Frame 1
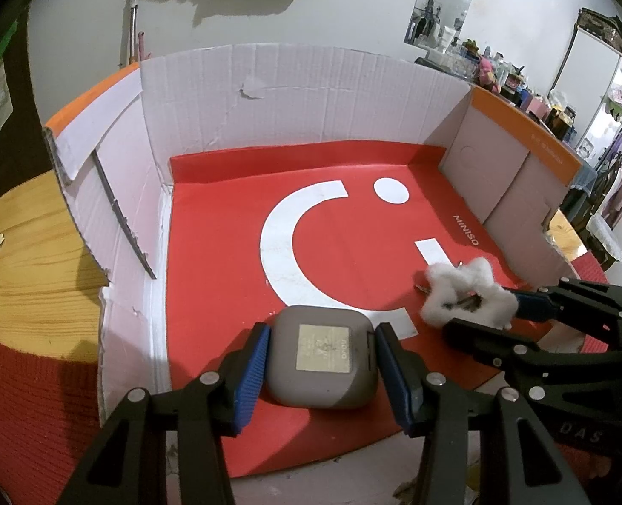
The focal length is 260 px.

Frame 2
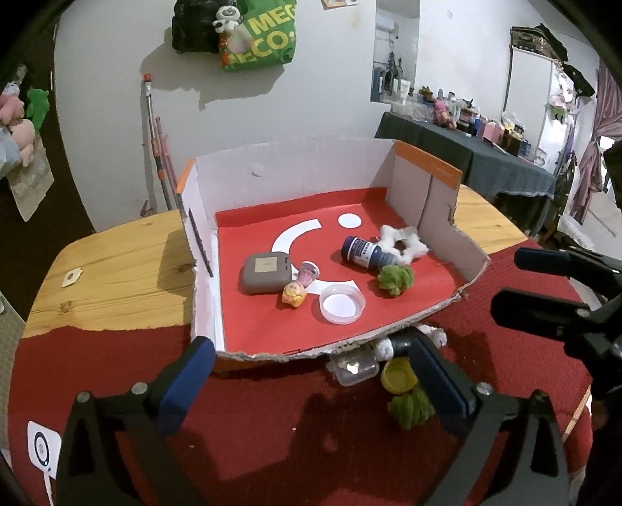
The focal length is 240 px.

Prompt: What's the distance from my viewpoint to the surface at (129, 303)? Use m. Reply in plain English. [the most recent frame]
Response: 0.222 metres, roughly.

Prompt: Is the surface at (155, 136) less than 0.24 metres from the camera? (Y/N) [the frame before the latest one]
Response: Y

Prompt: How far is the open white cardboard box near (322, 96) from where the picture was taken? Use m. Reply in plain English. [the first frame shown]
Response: It's 0.172 metres away.

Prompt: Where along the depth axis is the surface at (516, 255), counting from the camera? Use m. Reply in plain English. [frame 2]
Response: It's about 0.145 metres away.

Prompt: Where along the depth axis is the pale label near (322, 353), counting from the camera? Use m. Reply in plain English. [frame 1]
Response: About 0.103 metres.

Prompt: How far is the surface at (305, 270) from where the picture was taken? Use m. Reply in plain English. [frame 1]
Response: Estimated at 0.156 metres.

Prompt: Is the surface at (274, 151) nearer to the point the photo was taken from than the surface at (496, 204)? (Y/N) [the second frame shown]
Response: Y

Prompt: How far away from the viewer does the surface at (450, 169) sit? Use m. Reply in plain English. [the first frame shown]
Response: Around 0.235 metres.

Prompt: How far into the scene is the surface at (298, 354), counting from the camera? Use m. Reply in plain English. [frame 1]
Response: Roughly 0.102 metres from the viewpoint.

